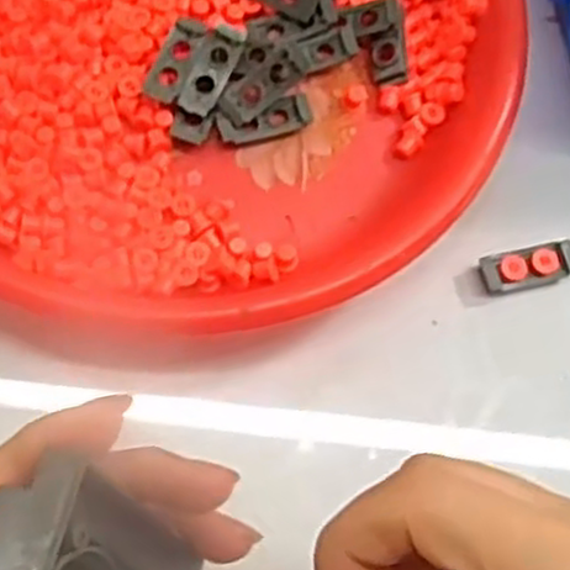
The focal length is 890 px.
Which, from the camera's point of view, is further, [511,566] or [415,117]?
[415,117]

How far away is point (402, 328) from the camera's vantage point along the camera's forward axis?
1.094ft

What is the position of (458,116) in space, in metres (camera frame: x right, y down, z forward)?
(0.064, -0.064, 0.345)

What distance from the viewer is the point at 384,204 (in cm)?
33.7

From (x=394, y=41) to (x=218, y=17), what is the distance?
0.068 metres

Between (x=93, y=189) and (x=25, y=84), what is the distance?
0.158ft

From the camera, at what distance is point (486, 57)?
1.140 ft

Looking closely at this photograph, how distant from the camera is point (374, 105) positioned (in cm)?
35.4

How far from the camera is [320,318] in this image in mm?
332

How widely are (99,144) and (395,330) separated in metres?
0.128

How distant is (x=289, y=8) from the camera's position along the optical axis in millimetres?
350

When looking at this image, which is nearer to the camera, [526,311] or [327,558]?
[327,558]

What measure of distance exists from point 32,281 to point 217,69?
0.108 metres

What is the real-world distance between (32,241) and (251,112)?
0.311 feet

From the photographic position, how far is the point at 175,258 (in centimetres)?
31.4

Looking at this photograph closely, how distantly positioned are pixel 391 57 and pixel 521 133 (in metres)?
0.057

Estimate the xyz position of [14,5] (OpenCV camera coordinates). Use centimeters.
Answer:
(-10.4, -10.8, 32.8)

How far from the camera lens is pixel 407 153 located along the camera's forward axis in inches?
13.61

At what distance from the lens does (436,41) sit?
14.13 inches

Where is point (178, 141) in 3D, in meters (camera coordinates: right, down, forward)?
(-0.040, -0.054, 0.330)
